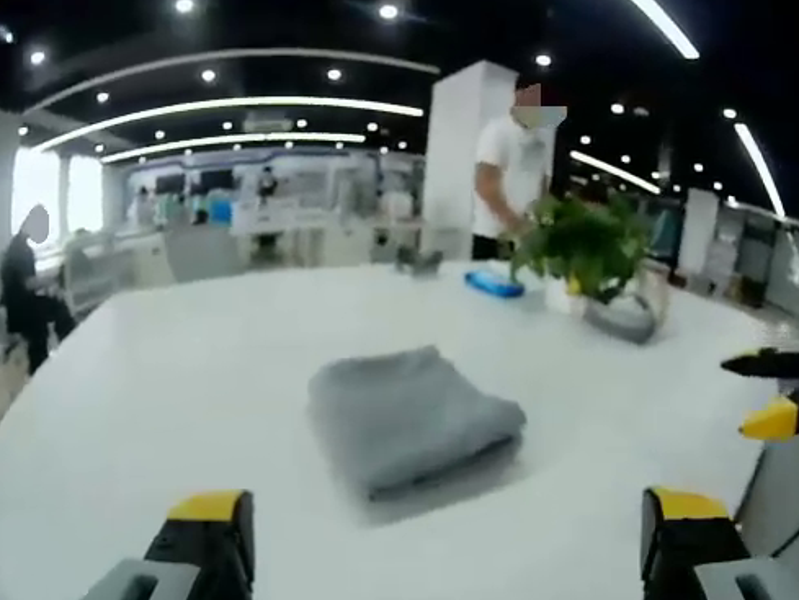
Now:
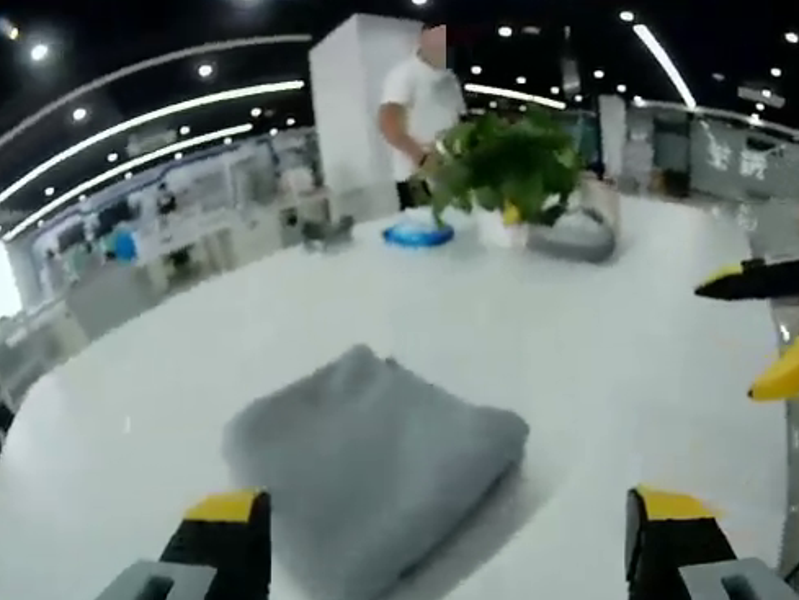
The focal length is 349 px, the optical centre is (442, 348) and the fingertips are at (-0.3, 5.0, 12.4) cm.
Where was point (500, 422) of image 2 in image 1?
[506, 409]
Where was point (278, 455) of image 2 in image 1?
[354, 395]
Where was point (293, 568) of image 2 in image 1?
[341, 456]
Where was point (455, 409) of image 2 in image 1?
[481, 397]
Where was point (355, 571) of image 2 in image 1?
[383, 469]
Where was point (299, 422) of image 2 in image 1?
[375, 379]
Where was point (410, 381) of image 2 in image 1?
[456, 376]
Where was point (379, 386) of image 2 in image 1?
[435, 373]
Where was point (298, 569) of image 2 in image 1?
[345, 457]
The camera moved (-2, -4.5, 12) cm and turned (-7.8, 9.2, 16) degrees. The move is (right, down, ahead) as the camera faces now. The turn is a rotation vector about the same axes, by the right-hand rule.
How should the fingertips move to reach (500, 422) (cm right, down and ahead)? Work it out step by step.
In image 1: (506, 409)
Lens distortion: small
Without the rotation = (506, 409) rotated by (7.8, -9.2, -16) degrees = (457, 349)
Shift in y = 349 - 422 = -73 px
Pixels from centre = 349 - 348 = 1 px
Depth = (focal length × move down - pixels from centre × move ahead) / shift = (349 × (-4.5) - 1 × 12) / (-73) = (-1570.5 - 12) / (-73) = -1582.5 / (-73) = 21.7 cm
Right of the camera ≈ 3.7 cm
Down from the camera ≈ 4.7 cm
Offset = (right, down, depth) - fingertips = (3.7, 4.7, 21.7) - (-0.3, 5.0, 12.4) = (4.0, -0.3, 9.3) cm
If I closed now, would that point be between the fingertips? no
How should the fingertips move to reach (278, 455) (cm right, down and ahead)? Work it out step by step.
In image 1: (354, 395)
Lens distortion: too large to triangulate
Depth by eye ≈ 22.3 cm
Right of the camera ≈ -11.8 cm
Down from the camera ≈ 7.7 cm
Offset = (right, down, depth) - fingertips = (-11.8, 7.7, 22.3) - (-0.3, 5.0, 12.4) = (-11.5, 2.7, 9.9) cm
If I closed now, would that point be between the fingertips? no
